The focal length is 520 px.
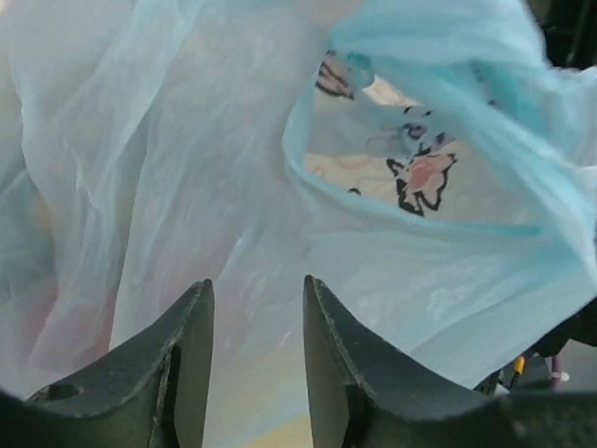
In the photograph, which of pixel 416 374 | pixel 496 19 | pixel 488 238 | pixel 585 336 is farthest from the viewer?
pixel 585 336

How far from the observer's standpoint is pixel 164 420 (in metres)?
0.077

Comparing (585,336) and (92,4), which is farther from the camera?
(585,336)

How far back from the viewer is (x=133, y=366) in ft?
0.282

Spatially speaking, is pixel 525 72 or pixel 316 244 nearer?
pixel 525 72

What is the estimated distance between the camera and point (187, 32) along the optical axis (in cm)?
20.9

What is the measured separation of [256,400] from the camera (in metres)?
0.202

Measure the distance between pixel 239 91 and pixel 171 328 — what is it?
0.135 meters

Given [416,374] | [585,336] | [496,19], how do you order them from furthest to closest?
[585,336]
[496,19]
[416,374]

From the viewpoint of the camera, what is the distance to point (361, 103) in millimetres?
276

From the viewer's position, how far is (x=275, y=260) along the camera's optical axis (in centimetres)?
20.9

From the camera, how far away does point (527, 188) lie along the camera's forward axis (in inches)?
6.63

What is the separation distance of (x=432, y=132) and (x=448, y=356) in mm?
110

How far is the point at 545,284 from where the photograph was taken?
185 mm

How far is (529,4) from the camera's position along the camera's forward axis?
0.225 meters

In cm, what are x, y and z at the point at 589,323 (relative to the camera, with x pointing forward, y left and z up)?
(37.1, -20.0, -6.9)

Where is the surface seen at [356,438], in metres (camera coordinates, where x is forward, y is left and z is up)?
(0.070, -0.008, -0.029)

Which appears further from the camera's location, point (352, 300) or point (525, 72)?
point (352, 300)

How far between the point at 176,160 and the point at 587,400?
0.198m

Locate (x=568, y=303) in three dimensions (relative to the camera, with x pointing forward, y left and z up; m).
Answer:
(0.183, -0.092, -0.027)

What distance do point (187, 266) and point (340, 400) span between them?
0.465 feet

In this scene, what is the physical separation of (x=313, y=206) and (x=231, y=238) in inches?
1.43

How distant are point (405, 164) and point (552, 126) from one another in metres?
0.112
